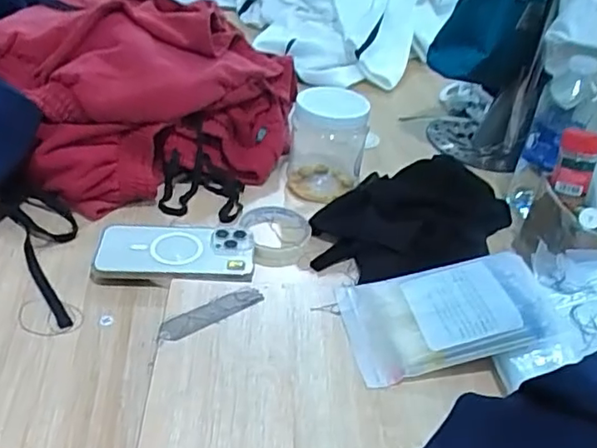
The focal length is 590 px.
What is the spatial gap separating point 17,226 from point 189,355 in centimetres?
30.3

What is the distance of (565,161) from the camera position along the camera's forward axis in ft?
2.11

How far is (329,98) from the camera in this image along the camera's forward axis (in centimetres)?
72.7

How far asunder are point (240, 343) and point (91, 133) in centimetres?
34.1

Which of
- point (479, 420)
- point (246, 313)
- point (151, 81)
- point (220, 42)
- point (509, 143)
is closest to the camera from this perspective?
point (479, 420)

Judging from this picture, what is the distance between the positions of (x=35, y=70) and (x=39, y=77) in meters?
0.01

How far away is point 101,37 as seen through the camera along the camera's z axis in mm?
700

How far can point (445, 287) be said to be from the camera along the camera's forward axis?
1.766ft

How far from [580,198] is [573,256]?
0.10 meters

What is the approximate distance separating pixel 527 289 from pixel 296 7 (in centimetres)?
87.4

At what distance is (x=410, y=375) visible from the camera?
48.6cm

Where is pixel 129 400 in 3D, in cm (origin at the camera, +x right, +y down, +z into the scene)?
(-13.9, 14.6, 49.0)

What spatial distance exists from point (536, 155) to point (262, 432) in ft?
1.63

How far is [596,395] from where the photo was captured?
0.38m

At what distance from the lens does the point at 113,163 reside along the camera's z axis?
2.239 ft

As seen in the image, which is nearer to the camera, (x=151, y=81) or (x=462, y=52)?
(x=151, y=81)

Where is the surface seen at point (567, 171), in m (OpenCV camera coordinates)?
(0.292, -0.057, 0.645)

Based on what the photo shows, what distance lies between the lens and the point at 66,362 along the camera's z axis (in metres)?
0.53

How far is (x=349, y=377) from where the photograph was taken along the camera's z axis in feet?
1.59

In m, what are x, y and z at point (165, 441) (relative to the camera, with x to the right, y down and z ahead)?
(-0.095, 0.156, 0.425)

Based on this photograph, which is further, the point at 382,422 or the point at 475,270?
the point at 475,270

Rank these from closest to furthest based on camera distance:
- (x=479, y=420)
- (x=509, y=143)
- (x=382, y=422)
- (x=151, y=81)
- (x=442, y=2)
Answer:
(x=479, y=420) → (x=382, y=422) → (x=151, y=81) → (x=509, y=143) → (x=442, y=2)

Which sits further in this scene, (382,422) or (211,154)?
(211,154)
